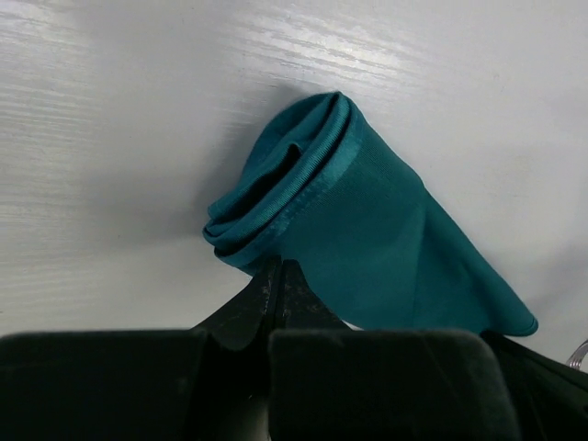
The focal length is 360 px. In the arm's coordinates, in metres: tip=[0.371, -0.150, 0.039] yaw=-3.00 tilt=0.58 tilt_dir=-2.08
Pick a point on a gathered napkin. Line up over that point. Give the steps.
Gathered napkin: pixel (323, 197)
Where the gripper would land: (273, 252)
Error right in the image ≈ 0.024 m
Error up in the image ≈ 0.021 m
Image right, in the arm's axes = (cos(yaw), sin(yaw)) = (cos(-3.00), sin(-3.00)) = (-0.990, -0.141)
Image up, in the arm's axes = (-sin(yaw), cos(yaw)) = (0.141, -0.990)
Move = error right × image right + error up × image up = 0.024 × (-0.990, -0.141) + 0.021 × (0.141, -0.990) = (-0.021, -0.024) m
Goal = tip + move = (0.371, -0.150) + (-0.021, -0.024) = (0.350, -0.174) m
Distance to move = √((-0.021)² + (-0.024)²) = 0.032 m
Lined up before the move (within 0.02 m)? 0.032 ≥ 0.02, so no
